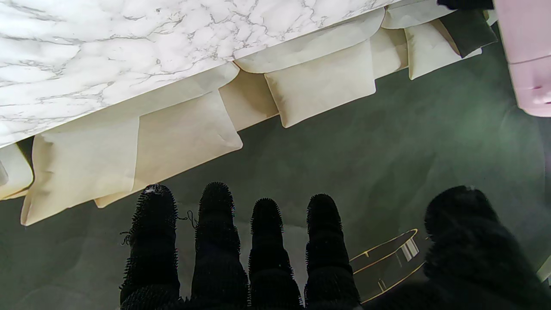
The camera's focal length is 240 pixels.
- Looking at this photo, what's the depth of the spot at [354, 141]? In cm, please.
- Maybe 69.0cm.
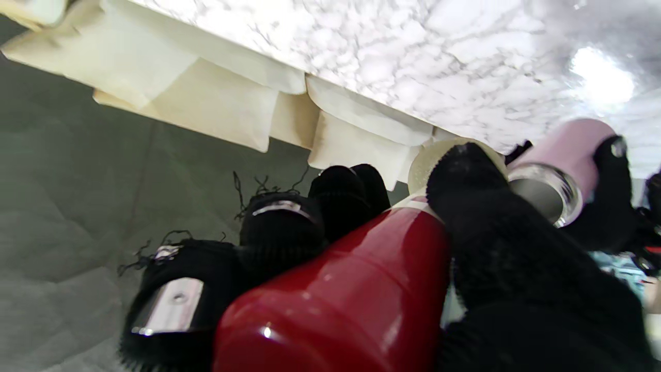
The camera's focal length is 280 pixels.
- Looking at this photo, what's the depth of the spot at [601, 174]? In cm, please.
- Maybe 25.5cm.
